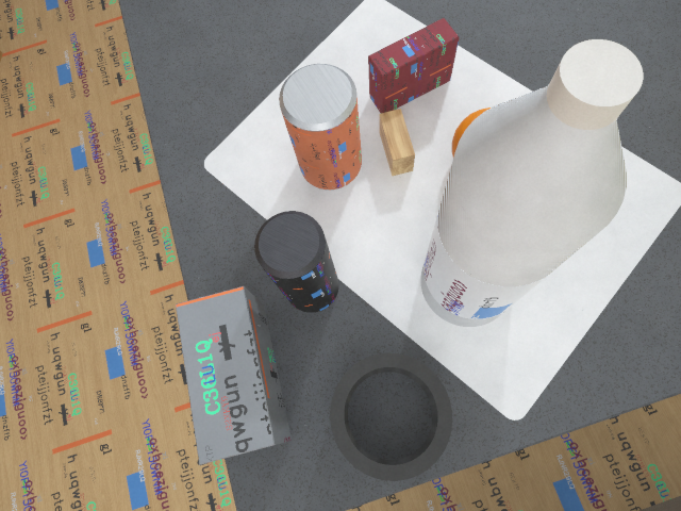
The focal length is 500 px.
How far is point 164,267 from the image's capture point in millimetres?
1398

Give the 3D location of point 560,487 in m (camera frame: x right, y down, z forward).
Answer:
(0.507, 0.534, 1.158)

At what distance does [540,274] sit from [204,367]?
26.2 cm

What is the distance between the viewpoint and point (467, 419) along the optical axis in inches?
17.59

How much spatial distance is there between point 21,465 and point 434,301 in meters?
1.302

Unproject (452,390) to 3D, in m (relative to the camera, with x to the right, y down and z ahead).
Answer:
(0.102, 0.122, 0.455)

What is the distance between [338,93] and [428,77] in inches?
5.94

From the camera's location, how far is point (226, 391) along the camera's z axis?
1.295 feet

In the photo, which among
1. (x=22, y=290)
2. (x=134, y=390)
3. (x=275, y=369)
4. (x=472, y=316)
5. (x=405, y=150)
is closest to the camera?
(x=472, y=316)

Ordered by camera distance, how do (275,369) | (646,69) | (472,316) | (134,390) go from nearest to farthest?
(472,316) → (275,369) → (646,69) → (134,390)

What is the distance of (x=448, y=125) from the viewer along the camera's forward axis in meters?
0.537

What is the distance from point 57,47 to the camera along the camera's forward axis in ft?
5.463

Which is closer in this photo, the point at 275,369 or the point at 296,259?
the point at 296,259

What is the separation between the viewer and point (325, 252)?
37.1 cm

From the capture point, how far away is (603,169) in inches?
8.73

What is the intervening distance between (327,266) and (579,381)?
9.98 inches

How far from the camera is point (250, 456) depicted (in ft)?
1.481

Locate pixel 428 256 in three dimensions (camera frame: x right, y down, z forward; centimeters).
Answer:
(7.2, 0.0, 40.9)

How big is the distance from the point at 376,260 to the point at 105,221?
1200 mm

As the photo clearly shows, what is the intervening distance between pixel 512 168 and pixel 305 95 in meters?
0.236

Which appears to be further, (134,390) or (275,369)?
(134,390)

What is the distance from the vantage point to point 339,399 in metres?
0.414
